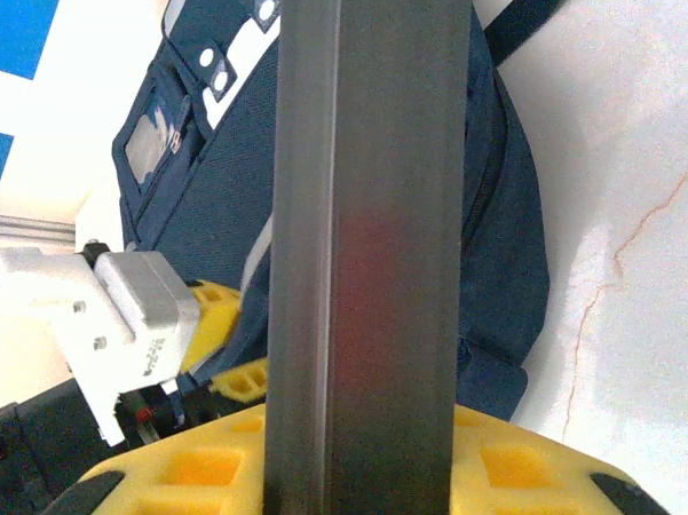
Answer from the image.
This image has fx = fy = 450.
I'm trying to figure out if the dark rectangular slab @ (366,215) or the point at (630,302) is closer to the camera. Which? The dark rectangular slab @ (366,215), I think.
how far away is the point at (364,42) from the camera in this shot
A rough figure will do. Somewhere near 6 cm.
Please determine how far apart the dark rectangular slab @ (366,215) and the point at (38,364) are. A rough figure will do. My estimate is 93 cm.
Tell me the distance from the viewpoint to the point at (229,483). A rough figure will do. Maybe 7 cm.
Depth to the point at (38,364), please. A rough figure will do. Its depth is about 79 cm.
How much is the distance from the point at (229,483) to the point at (630,302)? A rough figure will do. Looks like 17 cm.
